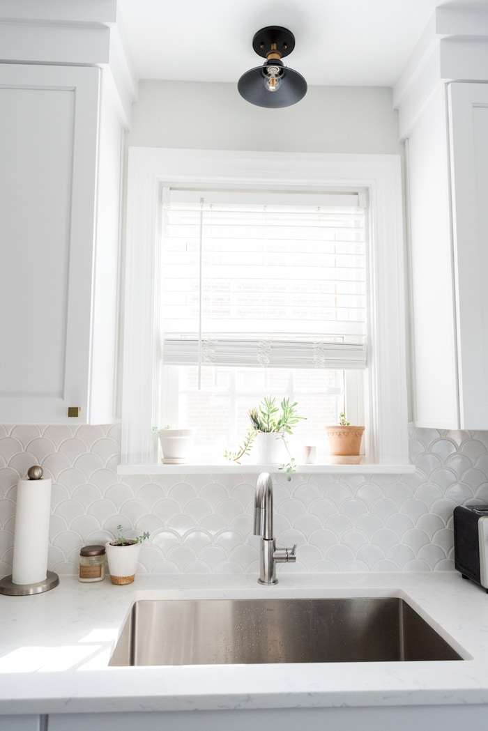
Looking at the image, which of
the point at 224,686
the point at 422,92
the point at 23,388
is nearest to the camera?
the point at 224,686

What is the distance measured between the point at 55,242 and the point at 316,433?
1086 millimetres

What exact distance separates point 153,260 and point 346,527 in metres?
1.12

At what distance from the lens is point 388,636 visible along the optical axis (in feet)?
4.95

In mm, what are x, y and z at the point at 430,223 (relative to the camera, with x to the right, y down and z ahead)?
(596, -455, 1602)

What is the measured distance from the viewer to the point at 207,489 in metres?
1.67

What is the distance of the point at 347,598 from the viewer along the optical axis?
1536mm

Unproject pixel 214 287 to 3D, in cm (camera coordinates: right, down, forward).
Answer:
(-11, -28, 183)

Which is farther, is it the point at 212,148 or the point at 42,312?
the point at 212,148

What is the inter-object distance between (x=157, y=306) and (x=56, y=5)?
90cm

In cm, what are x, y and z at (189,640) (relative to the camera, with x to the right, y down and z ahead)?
(-16, 81, 148)

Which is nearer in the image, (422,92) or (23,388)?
(23,388)

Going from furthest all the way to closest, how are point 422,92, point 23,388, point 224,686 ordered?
point 422,92 → point 23,388 → point 224,686

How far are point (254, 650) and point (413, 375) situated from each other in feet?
3.33

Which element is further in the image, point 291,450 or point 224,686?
point 291,450

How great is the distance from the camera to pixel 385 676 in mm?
1014

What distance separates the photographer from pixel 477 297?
142 centimetres

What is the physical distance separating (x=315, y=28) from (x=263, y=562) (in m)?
1.66

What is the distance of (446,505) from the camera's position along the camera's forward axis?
170 cm

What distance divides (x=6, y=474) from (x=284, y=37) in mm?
1625

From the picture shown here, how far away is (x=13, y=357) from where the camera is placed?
52.2 inches

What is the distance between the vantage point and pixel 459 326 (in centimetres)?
143

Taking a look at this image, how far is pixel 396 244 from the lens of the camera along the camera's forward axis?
1779mm
